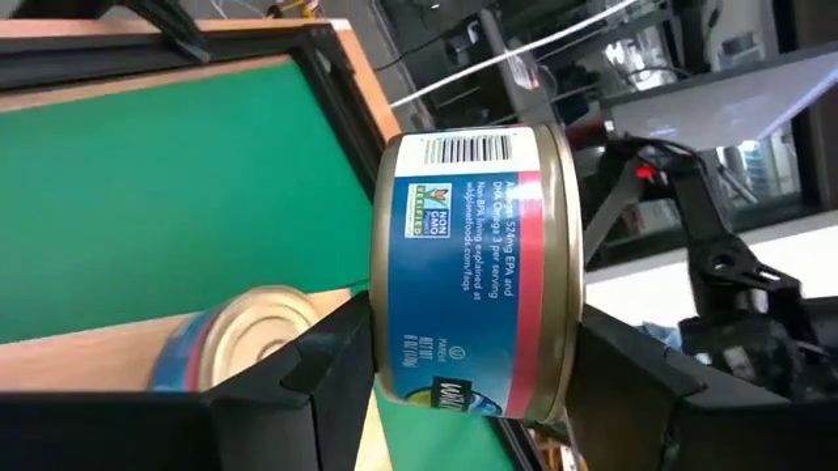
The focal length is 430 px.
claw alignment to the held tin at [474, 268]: right: 0.001 metres and up: 0.020 metres
